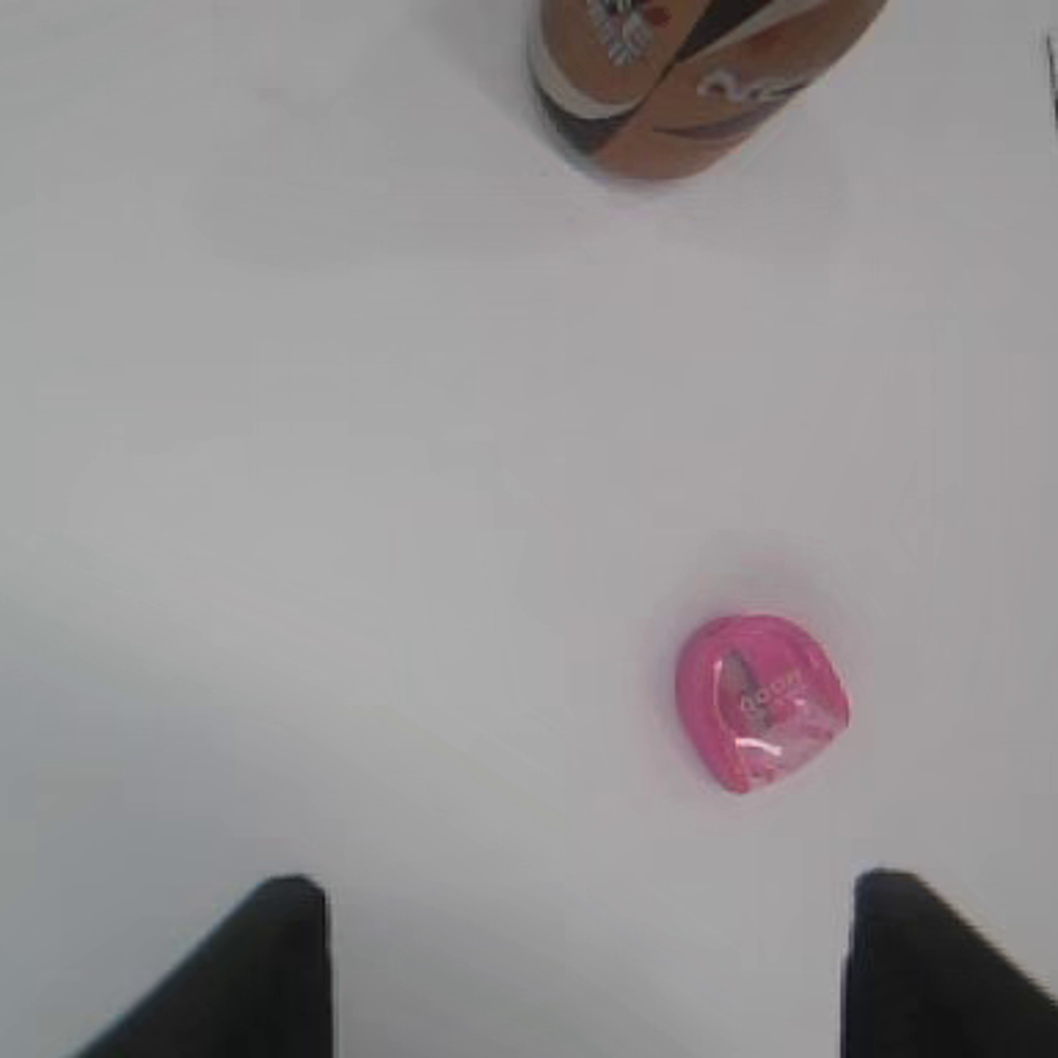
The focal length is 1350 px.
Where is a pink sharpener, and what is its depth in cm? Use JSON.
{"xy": [764, 703], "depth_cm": 32.4}
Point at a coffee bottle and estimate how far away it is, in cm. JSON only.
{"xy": [654, 84], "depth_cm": 28.1}
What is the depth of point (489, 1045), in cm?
31.7
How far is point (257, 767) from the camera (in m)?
0.302
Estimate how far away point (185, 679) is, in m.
0.298
